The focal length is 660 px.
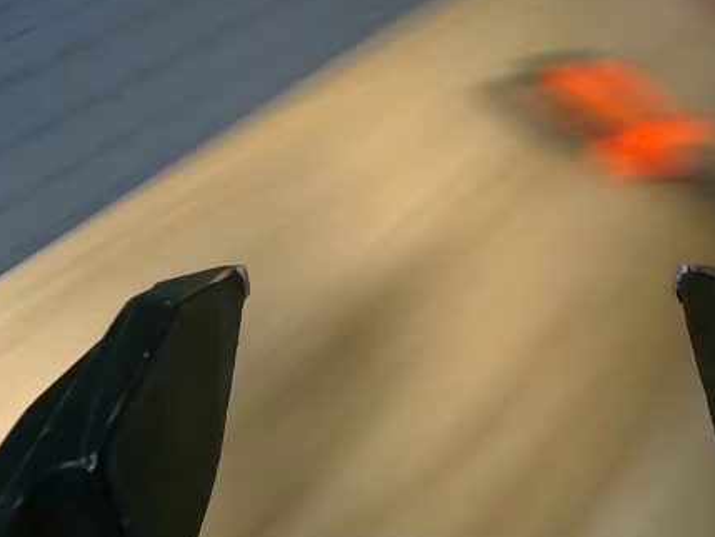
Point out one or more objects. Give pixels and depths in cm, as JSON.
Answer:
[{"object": "pliers", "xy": [617, 129], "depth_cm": 34.0}]

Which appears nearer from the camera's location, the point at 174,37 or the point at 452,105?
the point at 174,37

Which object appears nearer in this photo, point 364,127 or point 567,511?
point 567,511

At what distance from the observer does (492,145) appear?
13.15 inches

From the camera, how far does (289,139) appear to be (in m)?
0.332

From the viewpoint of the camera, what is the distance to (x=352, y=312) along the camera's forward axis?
280 millimetres

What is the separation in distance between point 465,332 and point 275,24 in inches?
6.84

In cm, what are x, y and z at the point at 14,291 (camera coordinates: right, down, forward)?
(-14.0, 0.9, 28.0)

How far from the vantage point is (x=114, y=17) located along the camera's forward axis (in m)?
0.250

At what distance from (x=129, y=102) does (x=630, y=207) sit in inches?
9.28

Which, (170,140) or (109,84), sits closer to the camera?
(109,84)

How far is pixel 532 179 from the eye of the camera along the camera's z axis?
32.2 cm

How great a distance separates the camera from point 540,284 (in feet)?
0.954

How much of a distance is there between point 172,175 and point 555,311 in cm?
18.8

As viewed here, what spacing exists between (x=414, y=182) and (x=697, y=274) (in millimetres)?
227

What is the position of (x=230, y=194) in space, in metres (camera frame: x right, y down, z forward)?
(-0.059, -0.035, 0.312)

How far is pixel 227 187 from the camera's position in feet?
1.030

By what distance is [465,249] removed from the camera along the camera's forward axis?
11.81 inches
